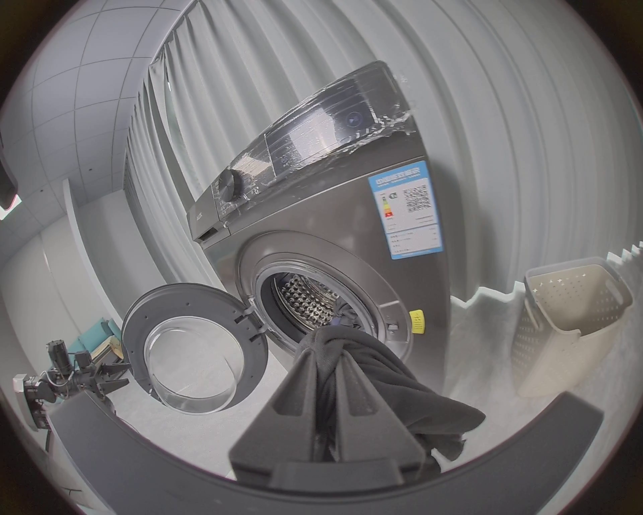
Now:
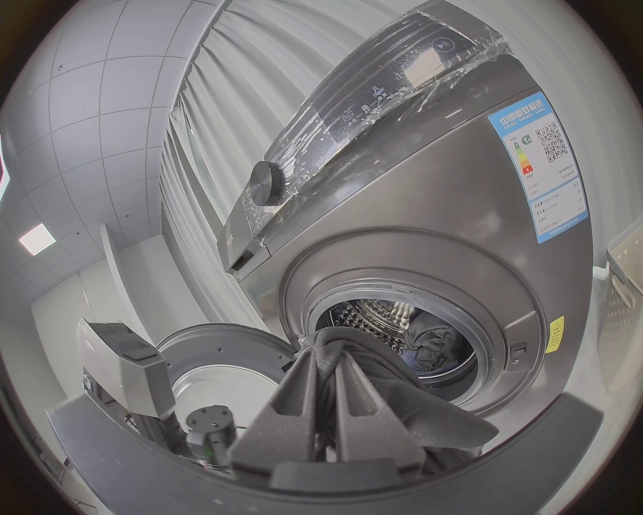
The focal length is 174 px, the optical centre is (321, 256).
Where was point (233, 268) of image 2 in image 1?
[200, 238]
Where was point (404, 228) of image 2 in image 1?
[311, 234]
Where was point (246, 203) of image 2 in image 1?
[215, 193]
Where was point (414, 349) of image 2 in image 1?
[339, 316]
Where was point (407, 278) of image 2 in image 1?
[315, 264]
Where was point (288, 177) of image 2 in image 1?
[245, 186]
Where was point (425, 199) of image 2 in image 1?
[324, 220]
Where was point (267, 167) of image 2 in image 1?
[231, 174]
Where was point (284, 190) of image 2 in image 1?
[242, 193]
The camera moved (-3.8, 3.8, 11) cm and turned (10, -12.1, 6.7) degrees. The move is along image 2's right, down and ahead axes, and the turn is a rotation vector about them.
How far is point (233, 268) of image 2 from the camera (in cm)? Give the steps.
Match in image 1: (200, 238)
Lens distortion: too large to triangulate
Estimated depth ≈ 38.3 cm
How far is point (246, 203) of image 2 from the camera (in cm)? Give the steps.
Match in image 1: (215, 193)
Lens distortion: too large to triangulate
Estimated depth ≈ 27.0 cm
